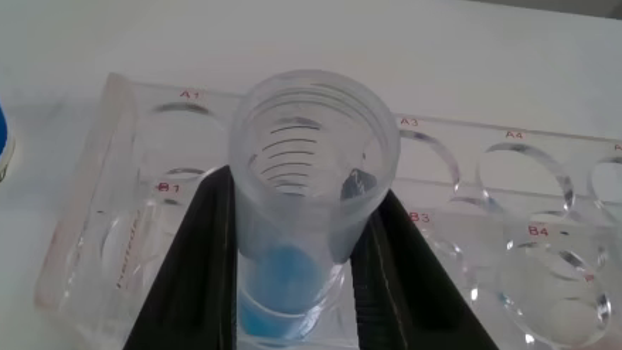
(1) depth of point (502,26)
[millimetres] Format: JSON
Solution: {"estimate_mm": 310}
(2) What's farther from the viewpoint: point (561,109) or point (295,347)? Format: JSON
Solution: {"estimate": "point (561,109)"}
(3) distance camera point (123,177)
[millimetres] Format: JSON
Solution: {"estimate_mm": 135}
